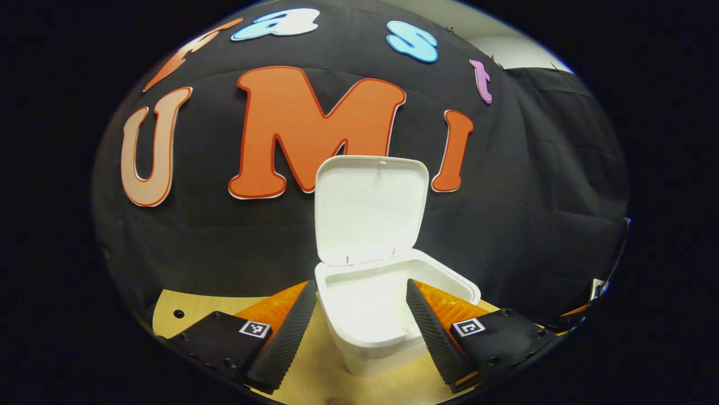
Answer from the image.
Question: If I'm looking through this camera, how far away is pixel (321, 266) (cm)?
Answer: ~27.8 cm

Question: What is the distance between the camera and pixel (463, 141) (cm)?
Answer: ~46.9 cm

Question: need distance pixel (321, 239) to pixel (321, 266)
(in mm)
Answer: ~55 mm

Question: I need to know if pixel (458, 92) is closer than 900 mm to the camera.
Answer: yep

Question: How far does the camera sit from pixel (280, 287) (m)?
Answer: ~0.461 m

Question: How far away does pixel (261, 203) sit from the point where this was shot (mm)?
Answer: ~340 mm

